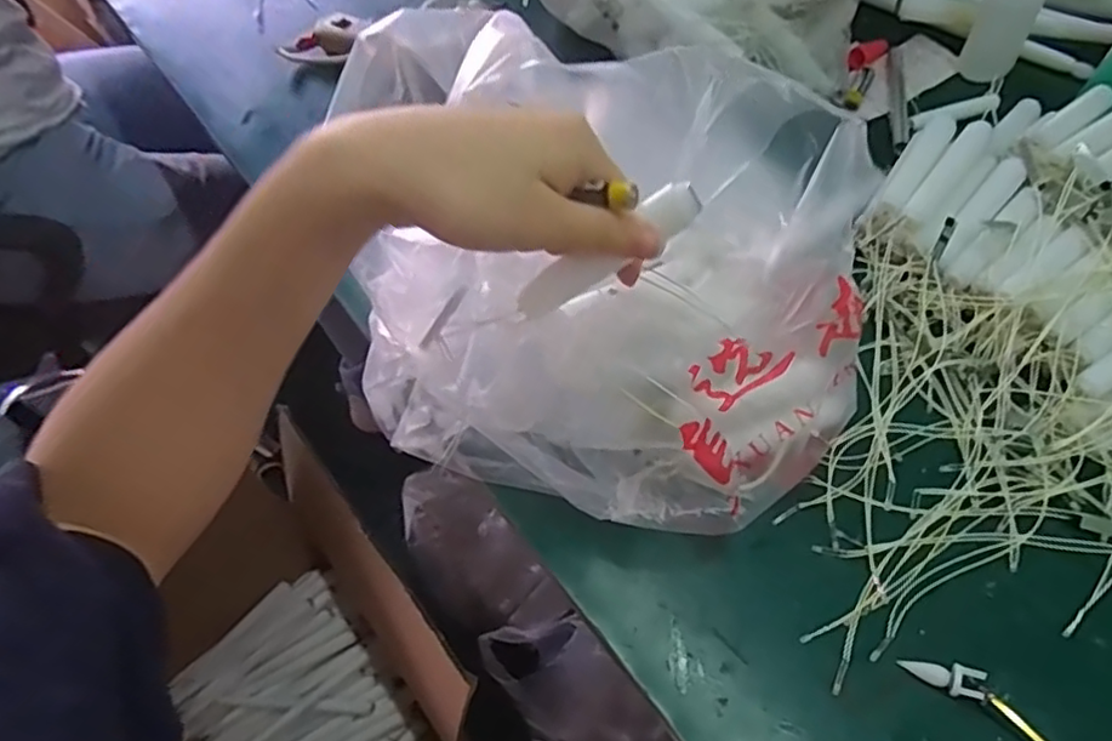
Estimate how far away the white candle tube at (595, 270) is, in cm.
30.9
